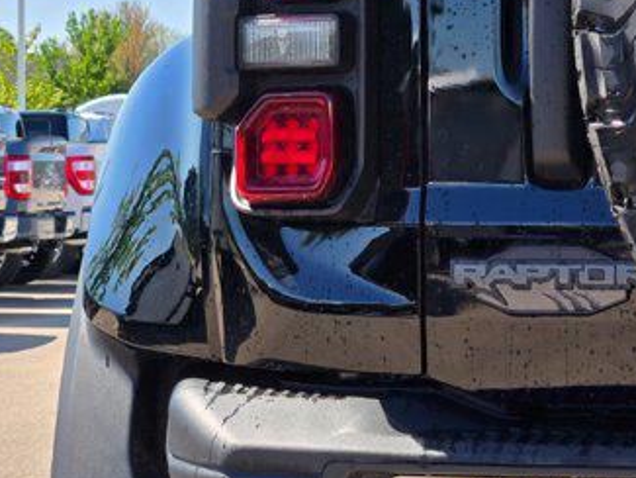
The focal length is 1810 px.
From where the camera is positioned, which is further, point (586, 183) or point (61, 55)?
point (61, 55)

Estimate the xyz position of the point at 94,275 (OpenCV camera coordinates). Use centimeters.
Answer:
(-31, 5, 251)

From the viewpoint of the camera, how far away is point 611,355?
208 centimetres

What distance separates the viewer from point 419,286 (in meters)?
2.14

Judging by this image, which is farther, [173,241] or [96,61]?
[96,61]

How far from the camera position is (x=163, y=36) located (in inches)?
3029

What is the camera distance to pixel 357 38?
2.15 m

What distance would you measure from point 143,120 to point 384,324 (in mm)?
564

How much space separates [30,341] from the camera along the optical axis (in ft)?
41.0

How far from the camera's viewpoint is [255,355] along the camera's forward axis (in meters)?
2.26

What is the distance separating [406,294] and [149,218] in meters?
0.43

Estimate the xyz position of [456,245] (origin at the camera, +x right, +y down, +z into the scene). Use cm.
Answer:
(16, 1, 213)

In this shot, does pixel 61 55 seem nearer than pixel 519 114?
No

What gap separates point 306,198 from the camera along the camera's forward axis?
217 cm

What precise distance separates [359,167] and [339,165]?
2cm

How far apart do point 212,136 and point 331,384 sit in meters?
0.35

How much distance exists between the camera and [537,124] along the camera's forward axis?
2.04m

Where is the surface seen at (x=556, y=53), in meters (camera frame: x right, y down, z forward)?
(0.27, -0.21, 2.01)

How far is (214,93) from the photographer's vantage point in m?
2.18

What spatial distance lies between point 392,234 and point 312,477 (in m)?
0.30

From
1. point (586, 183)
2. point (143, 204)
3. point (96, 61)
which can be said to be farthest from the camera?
point (96, 61)

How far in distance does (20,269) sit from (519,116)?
17.3 m

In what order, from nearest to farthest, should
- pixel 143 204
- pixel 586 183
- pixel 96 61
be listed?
pixel 586 183, pixel 143 204, pixel 96 61
